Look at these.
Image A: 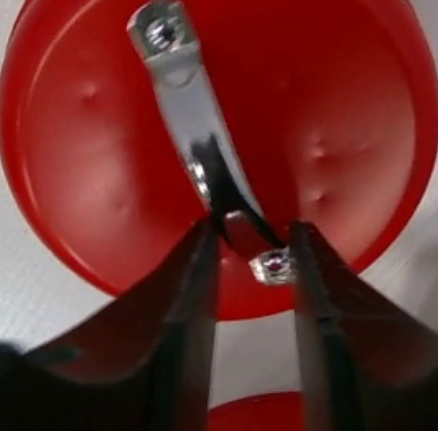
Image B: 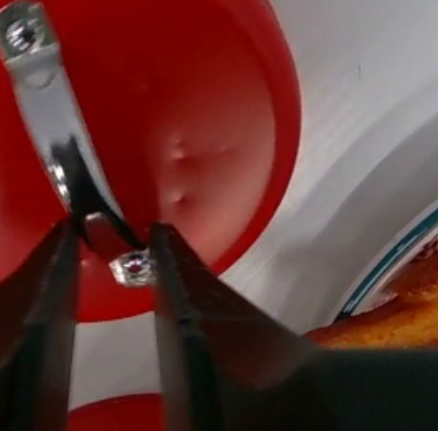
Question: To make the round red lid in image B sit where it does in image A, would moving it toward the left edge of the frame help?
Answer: no

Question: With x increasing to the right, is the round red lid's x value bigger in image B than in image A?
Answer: no

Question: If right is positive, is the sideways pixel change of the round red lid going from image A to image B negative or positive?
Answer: negative

